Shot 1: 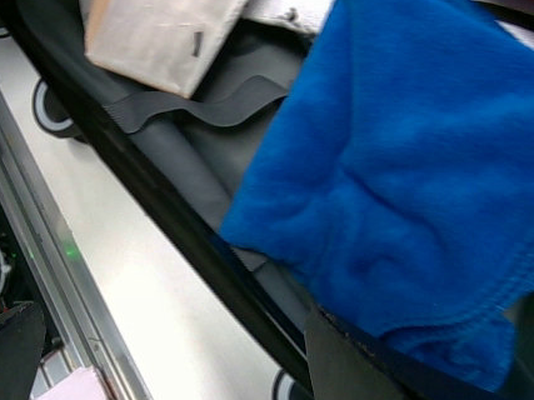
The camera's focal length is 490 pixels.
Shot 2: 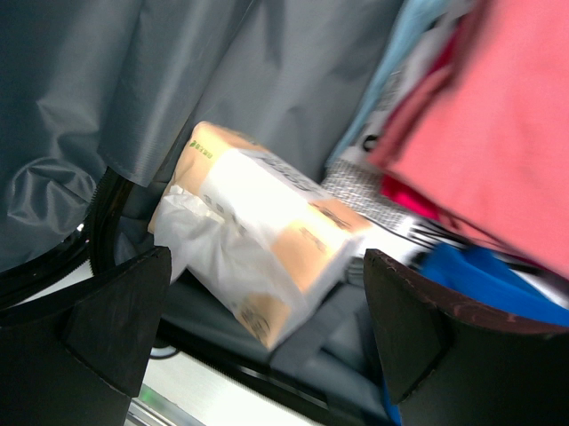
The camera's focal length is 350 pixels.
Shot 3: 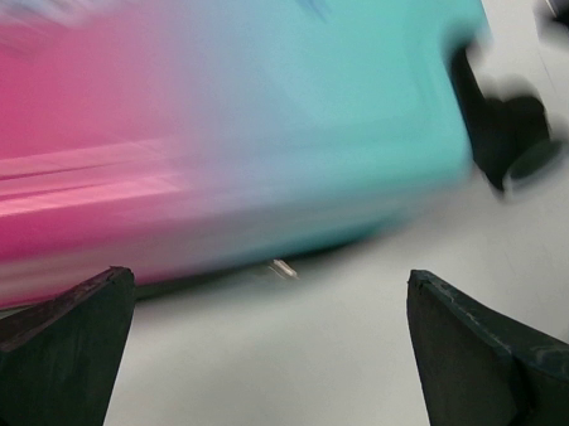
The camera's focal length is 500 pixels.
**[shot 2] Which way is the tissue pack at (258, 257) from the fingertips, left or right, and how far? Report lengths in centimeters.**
0.7 centimetres left

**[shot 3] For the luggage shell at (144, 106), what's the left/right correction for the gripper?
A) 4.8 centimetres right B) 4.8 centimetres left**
B

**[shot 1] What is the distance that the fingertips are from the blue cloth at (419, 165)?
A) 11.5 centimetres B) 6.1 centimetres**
A

